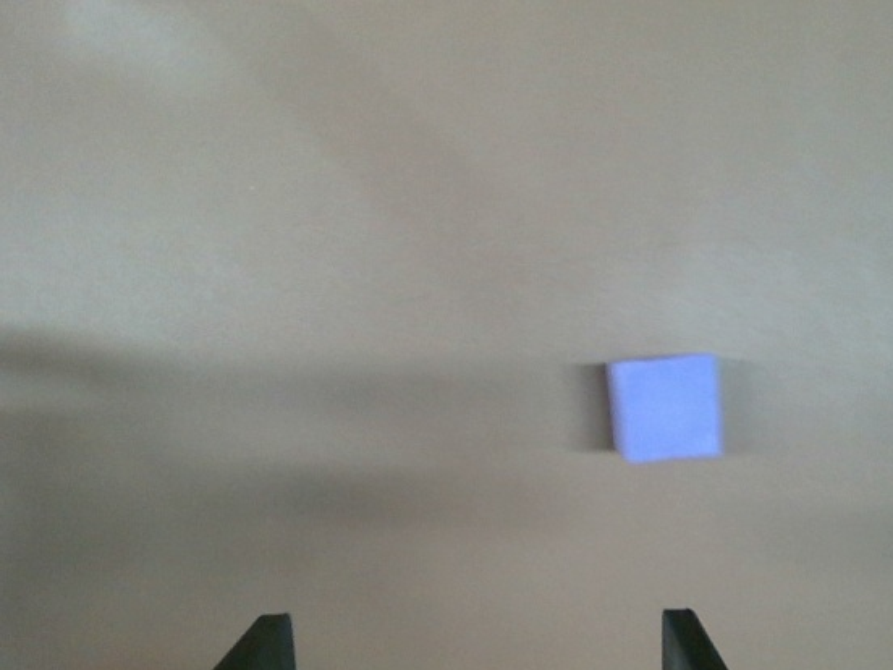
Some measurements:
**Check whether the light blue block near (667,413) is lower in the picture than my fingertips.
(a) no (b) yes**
(a) no

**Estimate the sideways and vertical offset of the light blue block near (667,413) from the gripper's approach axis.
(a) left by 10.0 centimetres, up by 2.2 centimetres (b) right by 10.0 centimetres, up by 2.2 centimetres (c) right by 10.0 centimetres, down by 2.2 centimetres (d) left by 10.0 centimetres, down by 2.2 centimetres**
(b) right by 10.0 centimetres, up by 2.2 centimetres

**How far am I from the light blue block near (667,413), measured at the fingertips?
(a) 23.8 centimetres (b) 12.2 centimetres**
(a) 23.8 centimetres

